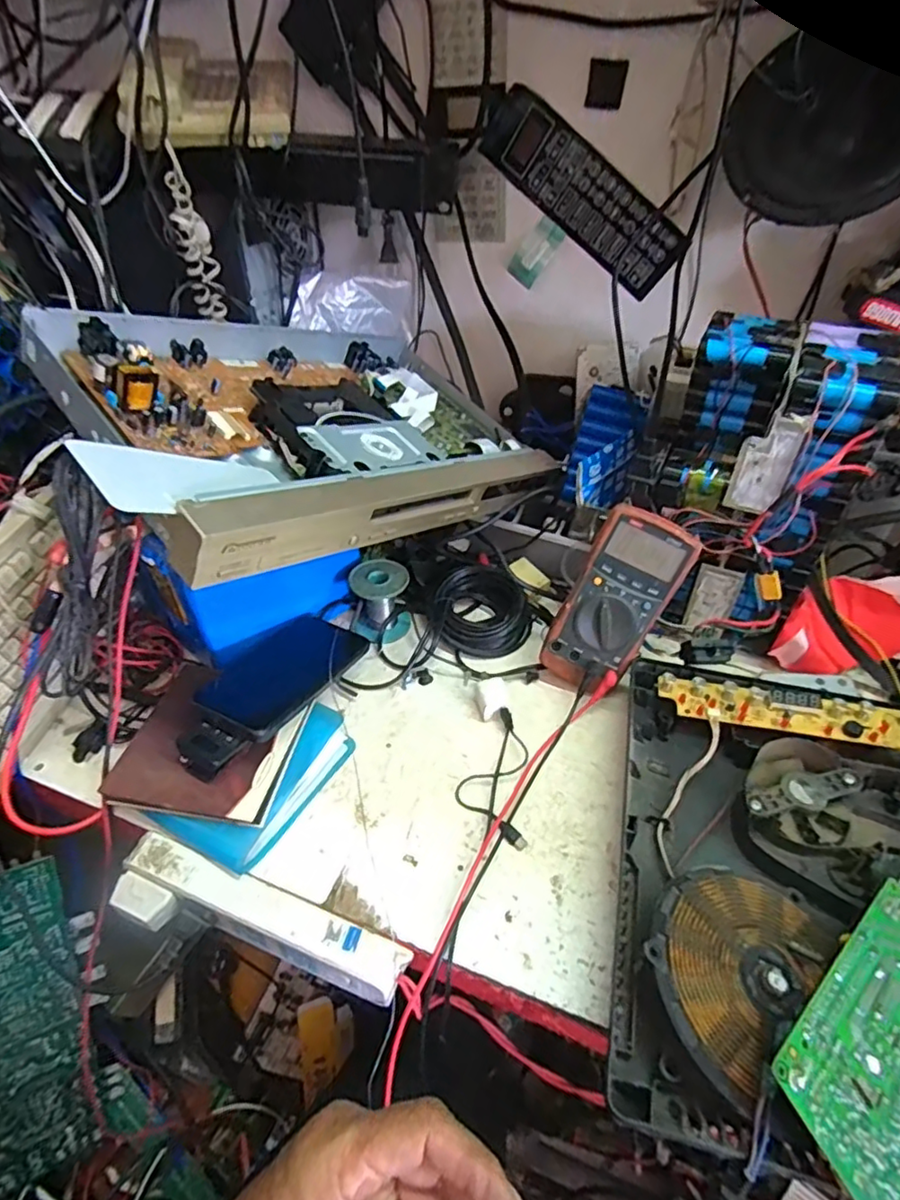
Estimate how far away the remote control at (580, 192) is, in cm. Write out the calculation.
Edge pixels: (488, 106), (667, 273)
Real size across the view ≈ 25.3 cm
Apparent size = √((667 - 488)² + (273 - 106)²) = 245 px
Focal length ≈ 610 px
Depth = focal length · real size / apparent size = 610 · 25.3 / 245 = 63.0 cm
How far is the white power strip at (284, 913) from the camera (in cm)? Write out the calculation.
Edge pixels: (129, 854), (397, 979)
Real size across the view ≈ 21.9 cm
Apparent size = √((397 - 129)² + (979 - 854)²) = 296 px
Depth = focal length · real size / apparent size = 610 · 21.9 / 296 = 45.1 cm
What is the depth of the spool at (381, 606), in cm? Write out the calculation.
Edge pixels: (378, 558), (379, 643)
Real size across the view ≈ 8.9 cm
Apparent size = √((379 - 378)² + (643 - 558)²) = 85 px
Depth = focal length · real size / apparent size = 610 · 8.9 / 85 = 63.9 cm
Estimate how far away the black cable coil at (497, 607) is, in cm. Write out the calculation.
Edge pixels: (426, 611), (532, 611)
Real size across the view ≈ 11.1 cm
Apparent size = 532 - 426 = 106 px
Depth = focal length · real size / apparent size = 610 · 11.1 / 106 = 63.9 cm
